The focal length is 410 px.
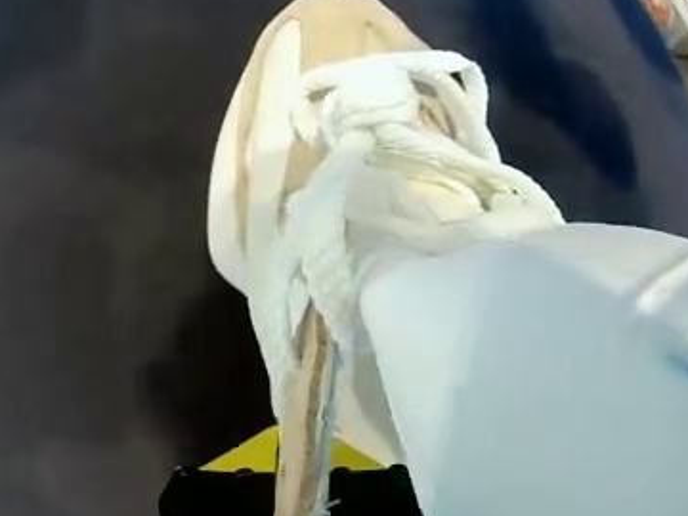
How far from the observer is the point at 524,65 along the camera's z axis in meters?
0.219

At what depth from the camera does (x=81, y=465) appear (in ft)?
0.506

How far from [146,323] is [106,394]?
4.2 cm

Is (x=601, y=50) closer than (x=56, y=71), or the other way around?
(x=56, y=71)

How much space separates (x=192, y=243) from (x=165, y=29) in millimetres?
132

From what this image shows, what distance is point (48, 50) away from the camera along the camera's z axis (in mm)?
180

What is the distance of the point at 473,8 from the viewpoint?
22.1 centimetres

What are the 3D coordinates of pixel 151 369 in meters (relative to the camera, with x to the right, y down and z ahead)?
(-0.089, 0.052, 0.168)

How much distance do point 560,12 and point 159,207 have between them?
31.2 cm

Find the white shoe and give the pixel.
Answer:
(608, 419)

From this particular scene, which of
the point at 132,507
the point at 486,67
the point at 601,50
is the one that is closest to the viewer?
the point at 132,507

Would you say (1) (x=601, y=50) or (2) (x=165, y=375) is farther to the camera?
(1) (x=601, y=50)

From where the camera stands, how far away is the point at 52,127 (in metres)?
0.175

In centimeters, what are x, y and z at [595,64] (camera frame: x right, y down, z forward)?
(19.0, -14.3, 23.2)

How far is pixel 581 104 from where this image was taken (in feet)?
0.729

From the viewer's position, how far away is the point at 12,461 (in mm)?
146

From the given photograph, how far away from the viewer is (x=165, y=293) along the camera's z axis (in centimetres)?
17.3

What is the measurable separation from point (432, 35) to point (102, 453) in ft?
0.965
